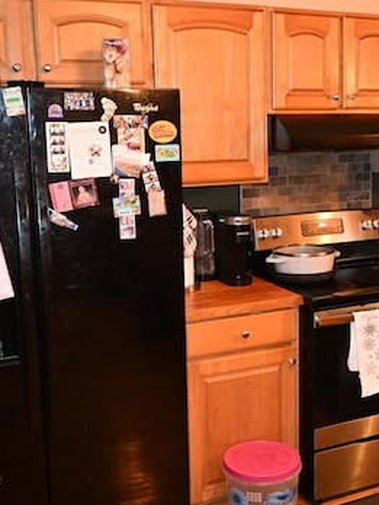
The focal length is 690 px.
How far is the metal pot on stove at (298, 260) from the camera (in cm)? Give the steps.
Edges: (265, 258), (337, 258)
Actual size ≈ 31.0 cm
Apparent size = 337 − 265 = 72 px
Distance from the camera = focal length × actual size / apparent size = 690 × 31.0 / 72 = 297.1 cm
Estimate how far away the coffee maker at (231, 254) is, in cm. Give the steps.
Edges: (233, 215), (233, 286)
Actual size ≈ 30.1 cm
Apparent size = 286 − 215 = 71 px
Distance from the camera = focal length × actual size / apparent size = 690 × 30.1 / 71 = 292.5 cm
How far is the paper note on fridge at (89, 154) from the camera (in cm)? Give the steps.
Edges: (89, 122), (89, 178)
Actual size ≈ 18.4 cm
Apparent size = 178 − 122 = 56 px
Distance from the camera = focal length × actual size / apparent size = 690 × 18.4 / 56 = 226.7 cm
